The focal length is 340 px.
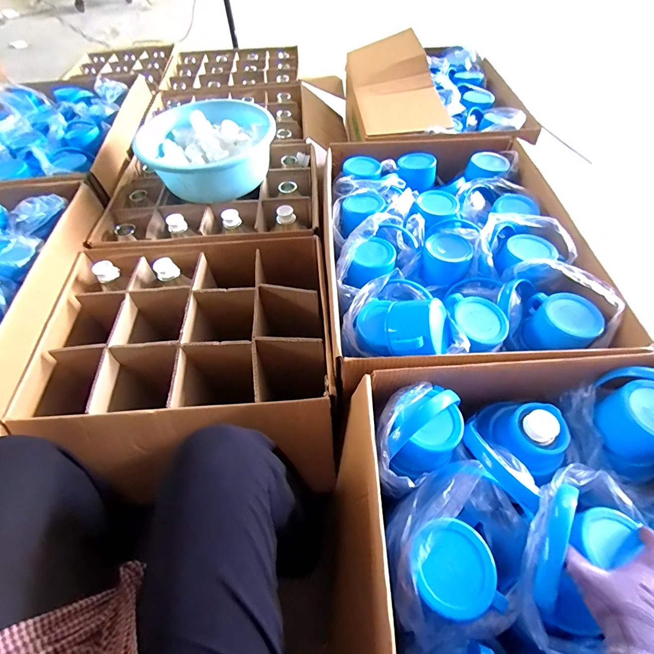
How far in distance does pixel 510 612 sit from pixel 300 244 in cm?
85.9

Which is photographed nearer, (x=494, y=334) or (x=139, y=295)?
(x=494, y=334)

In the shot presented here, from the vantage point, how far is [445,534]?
421 millimetres

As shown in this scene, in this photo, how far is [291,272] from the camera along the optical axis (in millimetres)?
1023

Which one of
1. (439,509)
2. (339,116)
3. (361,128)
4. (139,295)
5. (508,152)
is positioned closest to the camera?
(439,509)

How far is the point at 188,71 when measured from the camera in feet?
4.910

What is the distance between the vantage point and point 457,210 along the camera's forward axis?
79.2cm

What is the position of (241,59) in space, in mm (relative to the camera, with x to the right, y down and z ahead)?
(-396, -1234, 1558)

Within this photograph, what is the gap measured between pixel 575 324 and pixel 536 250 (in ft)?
0.605

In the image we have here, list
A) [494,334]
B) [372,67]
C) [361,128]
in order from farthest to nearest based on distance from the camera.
1. [372,67]
2. [361,128]
3. [494,334]

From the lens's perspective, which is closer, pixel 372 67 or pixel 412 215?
pixel 412 215

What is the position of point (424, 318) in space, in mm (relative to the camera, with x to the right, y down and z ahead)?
(160, -13, 552)

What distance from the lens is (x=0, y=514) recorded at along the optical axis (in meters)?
0.441

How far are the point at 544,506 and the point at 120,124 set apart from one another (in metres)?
1.390

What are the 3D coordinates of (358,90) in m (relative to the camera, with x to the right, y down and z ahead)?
(0.106, -0.797, 1.137)

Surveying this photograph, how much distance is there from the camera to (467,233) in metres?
0.762

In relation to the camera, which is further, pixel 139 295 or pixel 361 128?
pixel 361 128

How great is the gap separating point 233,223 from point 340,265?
0.353 metres

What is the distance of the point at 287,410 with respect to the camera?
59.0 cm

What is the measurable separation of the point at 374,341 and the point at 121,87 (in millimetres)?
1345

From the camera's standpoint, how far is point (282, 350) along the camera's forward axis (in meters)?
0.702

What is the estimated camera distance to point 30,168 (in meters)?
1.022

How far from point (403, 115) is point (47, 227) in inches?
41.64
